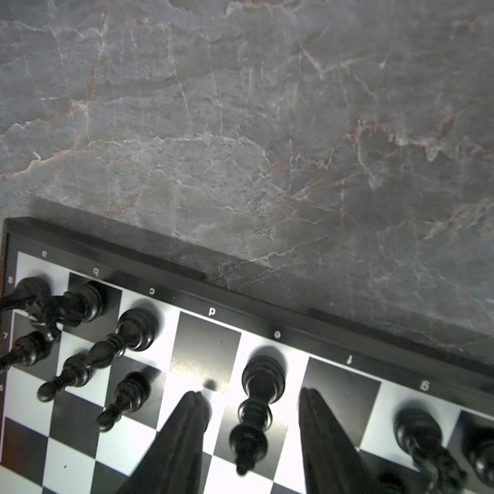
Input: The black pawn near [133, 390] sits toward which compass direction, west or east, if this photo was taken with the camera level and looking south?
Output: East.
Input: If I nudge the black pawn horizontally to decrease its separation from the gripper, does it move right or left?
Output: Right.
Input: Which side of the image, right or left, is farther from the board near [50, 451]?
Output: Right.
